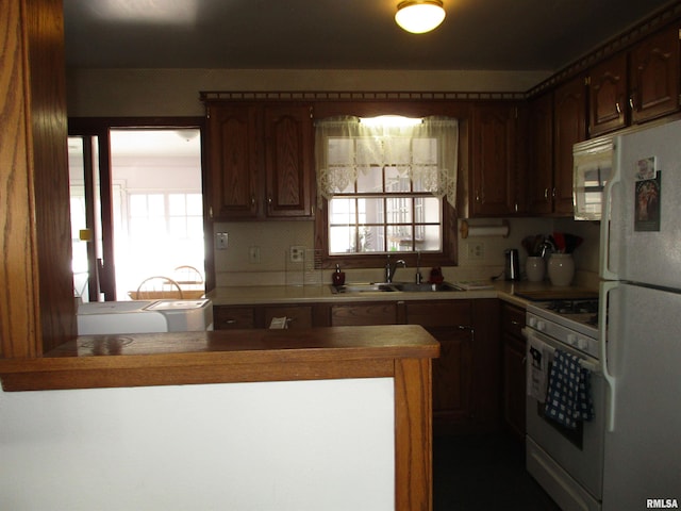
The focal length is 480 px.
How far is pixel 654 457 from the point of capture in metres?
1.62

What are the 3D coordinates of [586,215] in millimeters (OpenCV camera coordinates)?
(1262, -204, 2463)

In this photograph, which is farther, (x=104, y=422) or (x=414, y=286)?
(x=414, y=286)

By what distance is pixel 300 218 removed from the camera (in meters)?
3.21

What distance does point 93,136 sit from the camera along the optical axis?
3.38m

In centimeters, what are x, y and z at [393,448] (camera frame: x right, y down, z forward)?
(11, 41, 103)

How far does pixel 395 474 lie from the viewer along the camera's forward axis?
1024mm

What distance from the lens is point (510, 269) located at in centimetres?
348

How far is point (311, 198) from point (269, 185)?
0.28m

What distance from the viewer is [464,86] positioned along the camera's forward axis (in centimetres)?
353

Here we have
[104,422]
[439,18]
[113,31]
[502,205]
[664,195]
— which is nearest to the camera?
[104,422]

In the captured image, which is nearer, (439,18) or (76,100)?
(439,18)

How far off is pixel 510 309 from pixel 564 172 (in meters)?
0.88

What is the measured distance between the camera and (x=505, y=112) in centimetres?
330

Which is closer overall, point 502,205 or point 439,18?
point 439,18

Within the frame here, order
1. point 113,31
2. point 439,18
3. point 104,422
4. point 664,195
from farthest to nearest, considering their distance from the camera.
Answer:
point 113,31 > point 439,18 > point 664,195 > point 104,422

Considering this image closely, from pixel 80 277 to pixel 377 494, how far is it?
10.1 ft

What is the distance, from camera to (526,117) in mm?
3318

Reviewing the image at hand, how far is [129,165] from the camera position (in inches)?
286

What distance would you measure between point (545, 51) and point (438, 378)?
87.6 inches

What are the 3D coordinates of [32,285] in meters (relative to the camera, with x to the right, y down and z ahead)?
(-0.61, 0.06, 0.95)

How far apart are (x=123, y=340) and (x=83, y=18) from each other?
7.29 ft

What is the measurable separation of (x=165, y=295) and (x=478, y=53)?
4330 millimetres
